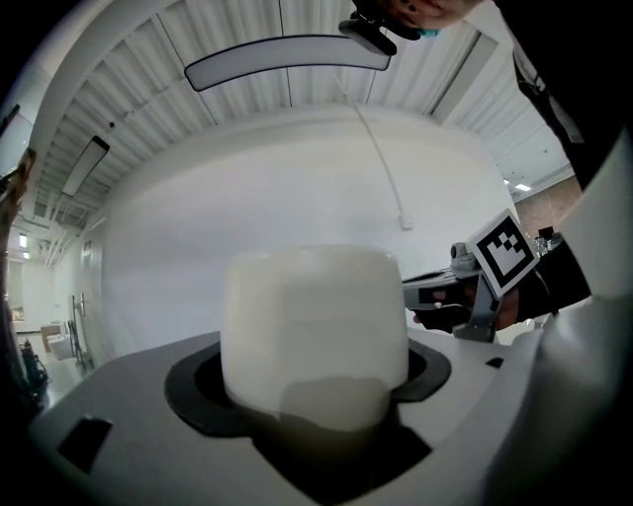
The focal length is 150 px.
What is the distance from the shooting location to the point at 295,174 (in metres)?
0.835

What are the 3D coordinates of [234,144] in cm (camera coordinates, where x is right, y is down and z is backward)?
(-58.9, -79.9, -88.0)

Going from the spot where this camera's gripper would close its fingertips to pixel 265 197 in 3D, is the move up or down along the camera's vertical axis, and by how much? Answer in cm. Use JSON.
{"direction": "up", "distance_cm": 37.7}

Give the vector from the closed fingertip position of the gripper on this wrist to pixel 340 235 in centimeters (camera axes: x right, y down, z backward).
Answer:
(12.9, -14.5, -67.1)

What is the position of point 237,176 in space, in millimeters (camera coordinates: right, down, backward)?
(-493, -491, -834)

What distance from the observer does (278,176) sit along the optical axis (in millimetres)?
833

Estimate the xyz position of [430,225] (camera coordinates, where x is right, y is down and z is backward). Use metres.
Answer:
(0.735, -0.172, -0.801)

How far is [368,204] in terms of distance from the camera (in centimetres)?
81.2

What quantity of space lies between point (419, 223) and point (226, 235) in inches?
45.50

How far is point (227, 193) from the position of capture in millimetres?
815

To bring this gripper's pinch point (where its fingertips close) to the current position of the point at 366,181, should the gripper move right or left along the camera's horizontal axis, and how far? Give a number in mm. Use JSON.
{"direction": "right", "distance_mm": 308}

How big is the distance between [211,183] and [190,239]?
39.7cm

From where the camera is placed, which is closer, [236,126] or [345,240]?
[345,240]

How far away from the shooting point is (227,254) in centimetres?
75.9

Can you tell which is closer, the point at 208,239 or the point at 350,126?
the point at 208,239

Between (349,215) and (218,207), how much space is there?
78.8 cm

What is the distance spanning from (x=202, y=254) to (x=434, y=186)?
62.93 inches

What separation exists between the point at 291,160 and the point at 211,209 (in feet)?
1.927

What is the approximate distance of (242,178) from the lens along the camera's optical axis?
32.72 inches

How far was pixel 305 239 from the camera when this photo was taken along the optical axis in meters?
0.775

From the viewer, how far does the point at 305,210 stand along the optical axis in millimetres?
799

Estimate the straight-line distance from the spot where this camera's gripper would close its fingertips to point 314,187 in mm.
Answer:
835

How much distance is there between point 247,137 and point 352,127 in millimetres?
785

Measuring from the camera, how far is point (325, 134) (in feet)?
2.931
